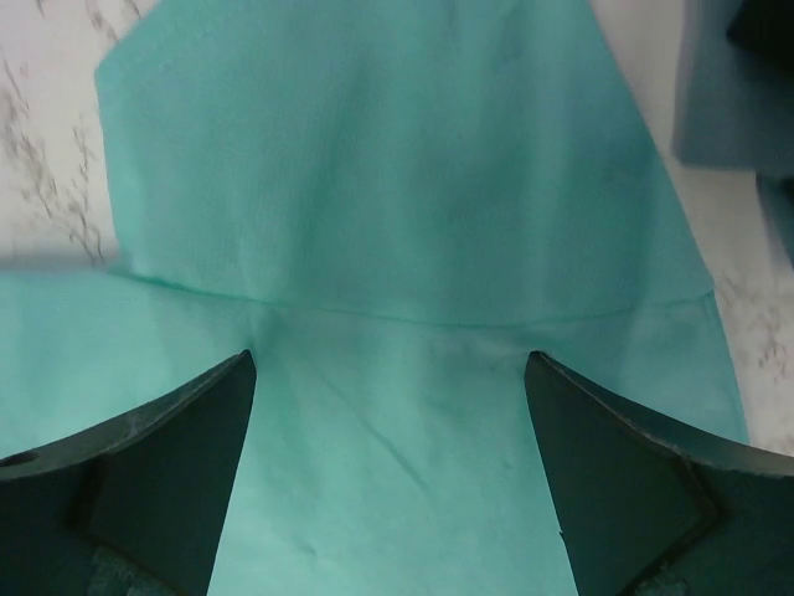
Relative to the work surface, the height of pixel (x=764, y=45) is 0.8 inches.
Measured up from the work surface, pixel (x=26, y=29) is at 0.0 inches.
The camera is 5.8 inches above the work surface.
